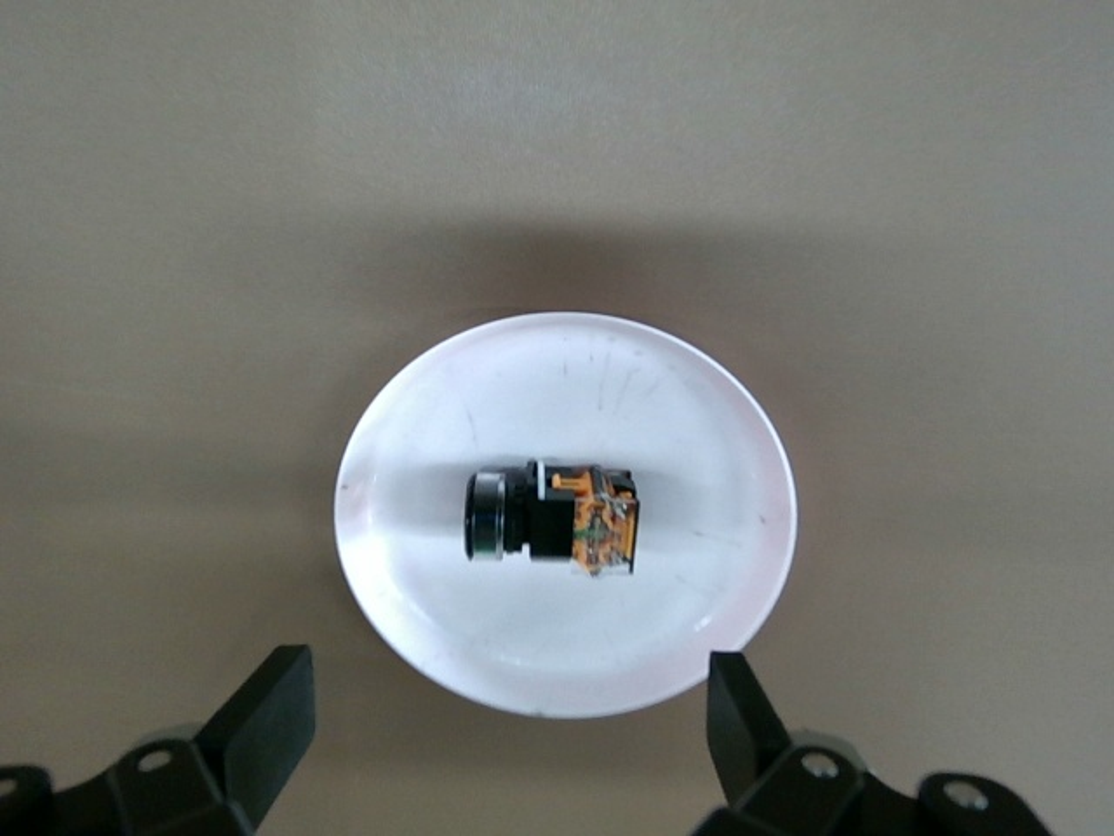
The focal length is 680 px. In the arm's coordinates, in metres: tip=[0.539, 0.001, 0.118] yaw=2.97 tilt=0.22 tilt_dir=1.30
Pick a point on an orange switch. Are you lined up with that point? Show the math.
Orange switch: at (547, 516)
Spot straight below the gripper: (535, 493)
Gap right in the image ≈ 0.004 m
Gap up in the image ≈ -0.008 m
Image right, in the arm's axes = (cos(yaw), sin(yaw)) = (cos(2.97), sin(2.97)) = (-0.985, 0.171)
Image up, in the arm's axes = (-sin(yaw), cos(yaw)) = (-0.171, -0.985)
Move = gap right × image right + gap up × image up = 0.004 × (-0.985, 0.171) + (-0.008) × (-0.171, -0.985) = (-0.003, 0.009) m
Goal = tip + move = (0.539, 0.001) + (-0.003, 0.009) = (0.536, 0.010) m
Distance to move = √((-0.003)² + 0.009²) = 0.009 m
Lined up (within 0.02 m)? 0.009 < 0.02, so yes
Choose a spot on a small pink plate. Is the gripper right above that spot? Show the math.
Small pink plate: at (677, 418)
Spot straight below the gripper: (535, 493)
Gap right in the image ≈ 0.057 m
Gap up in the image ≈ 0.021 m
Image right, in the arm's axes = (cos(yaw), sin(yaw)) = (cos(2.97), sin(2.97)) = (-0.985, 0.171)
Image up, in the arm's axes = (-sin(yaw), cos(yaw)) = (-0.171, -0.985)
Move = gap right × image right + gap up × image up = 0.057 × (-0.985, 0.171) + 0.021 × (-0.171, -0.985) = (-0.060, -0.011) m
Goal = tip + move = (0.539, 0.001) + (-0.060, -0.011) = (0.479, -0.010) m
Distance to move = √((-0.060)² + (-0.011)²) = 0.061 m
Lined up (within 0.02 m)? 0.061 ≥ 0.02, so no
